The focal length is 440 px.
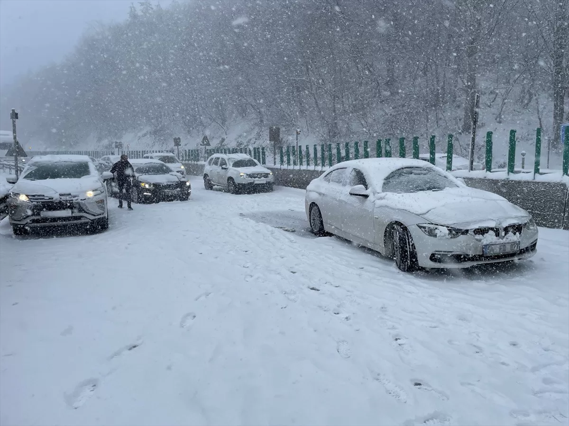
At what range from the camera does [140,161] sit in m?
16.7

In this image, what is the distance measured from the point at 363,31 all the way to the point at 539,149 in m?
23.8

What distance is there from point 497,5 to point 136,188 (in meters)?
22.3

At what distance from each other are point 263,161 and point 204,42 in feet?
114

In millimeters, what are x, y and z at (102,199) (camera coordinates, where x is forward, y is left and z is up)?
(9789, 4065, 301)

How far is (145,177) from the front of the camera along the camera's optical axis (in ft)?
51.5

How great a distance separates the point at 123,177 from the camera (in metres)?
13.6

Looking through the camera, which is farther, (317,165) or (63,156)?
(317,165)

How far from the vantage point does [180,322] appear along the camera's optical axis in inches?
178

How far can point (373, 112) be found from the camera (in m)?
32.4

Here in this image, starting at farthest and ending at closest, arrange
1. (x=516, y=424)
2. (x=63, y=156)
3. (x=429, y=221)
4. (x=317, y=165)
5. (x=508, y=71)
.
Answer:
(x=508, y=71)
(x=317, y=165)
(x=63, y=156)
(x=429, y=221)
(x=516, y=424)

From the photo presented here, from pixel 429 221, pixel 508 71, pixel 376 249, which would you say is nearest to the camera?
pixel 429 221

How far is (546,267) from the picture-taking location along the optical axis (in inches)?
250

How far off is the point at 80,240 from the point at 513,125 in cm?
2683

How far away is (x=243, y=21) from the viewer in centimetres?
4409

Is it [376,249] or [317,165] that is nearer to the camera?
[376,249]

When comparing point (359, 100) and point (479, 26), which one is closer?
point (479, 26)

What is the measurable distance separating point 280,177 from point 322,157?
3505 millimetres

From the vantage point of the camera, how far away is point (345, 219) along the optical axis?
779 centimetres

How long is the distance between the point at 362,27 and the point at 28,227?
26.3 meters

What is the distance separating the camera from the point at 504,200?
642 cm

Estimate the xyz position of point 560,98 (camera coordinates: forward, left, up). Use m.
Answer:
(24.00, -15.07, 6.29)

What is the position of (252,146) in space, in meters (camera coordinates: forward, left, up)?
(41.16, 3.00, 6.24)
